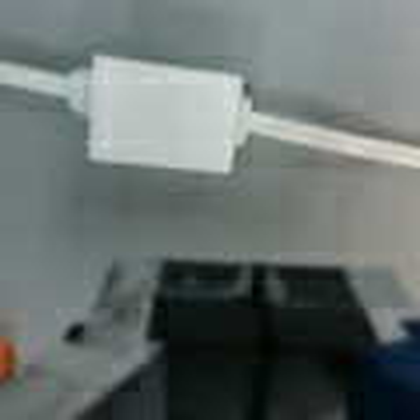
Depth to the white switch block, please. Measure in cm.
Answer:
Roughly 16 cm.
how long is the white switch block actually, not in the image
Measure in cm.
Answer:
Roughly 4 cm.
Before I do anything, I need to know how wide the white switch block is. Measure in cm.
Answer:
Roughly 3 cm.
